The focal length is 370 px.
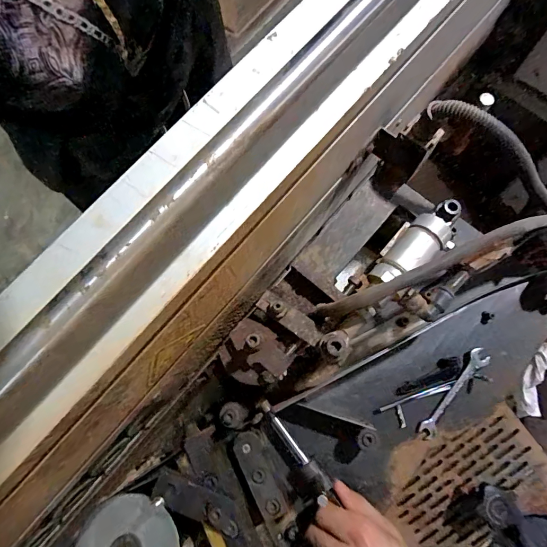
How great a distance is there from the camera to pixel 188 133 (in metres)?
0.245

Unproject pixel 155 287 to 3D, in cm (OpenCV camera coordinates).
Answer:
(-6.9, 0.8, 21.7)

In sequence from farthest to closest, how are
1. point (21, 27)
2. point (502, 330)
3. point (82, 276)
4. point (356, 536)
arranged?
point (502, 330) → point (356, 536) → point (21, 27) → point (82, 276)

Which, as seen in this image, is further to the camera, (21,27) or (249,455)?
(249,455)

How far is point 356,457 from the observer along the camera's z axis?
1.349 feet

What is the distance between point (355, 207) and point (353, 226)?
2.2 centimetres

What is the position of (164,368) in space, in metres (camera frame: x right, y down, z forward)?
(-0.090, 0.078, 0.309)

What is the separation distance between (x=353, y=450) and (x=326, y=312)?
177mm

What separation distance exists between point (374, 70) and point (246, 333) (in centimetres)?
23.3

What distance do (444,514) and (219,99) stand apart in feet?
1.695

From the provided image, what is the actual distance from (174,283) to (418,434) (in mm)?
341

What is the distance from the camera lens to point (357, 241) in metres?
0.364

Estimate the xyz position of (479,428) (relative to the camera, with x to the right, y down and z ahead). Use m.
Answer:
(0.263, 0.197, 0.477)

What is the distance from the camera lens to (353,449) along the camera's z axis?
414 millimetres

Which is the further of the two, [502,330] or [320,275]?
[502,330]

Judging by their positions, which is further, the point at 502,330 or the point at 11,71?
the point at 502,330

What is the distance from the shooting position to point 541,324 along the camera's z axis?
0.440 metres

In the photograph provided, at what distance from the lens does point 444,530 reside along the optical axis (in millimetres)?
451

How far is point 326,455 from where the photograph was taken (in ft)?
1.364

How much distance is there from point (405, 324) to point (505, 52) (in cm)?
42.1

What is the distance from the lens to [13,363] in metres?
0.165

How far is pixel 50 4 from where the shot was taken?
0.256m

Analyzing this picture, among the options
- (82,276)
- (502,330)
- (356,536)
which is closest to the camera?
(82,276)
